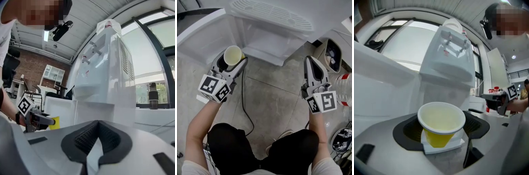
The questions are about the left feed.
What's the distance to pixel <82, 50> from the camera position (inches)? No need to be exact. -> It's about 99 in away.
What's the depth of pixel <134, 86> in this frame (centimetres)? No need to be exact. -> Approximately 26 cm.
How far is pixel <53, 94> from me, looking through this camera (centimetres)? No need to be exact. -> Maybe 108 cm.
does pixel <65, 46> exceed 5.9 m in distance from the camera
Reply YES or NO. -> NO
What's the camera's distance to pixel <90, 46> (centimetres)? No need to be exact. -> The depth is 36 cm.
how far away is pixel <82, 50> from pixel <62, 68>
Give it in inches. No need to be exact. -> ~64 in
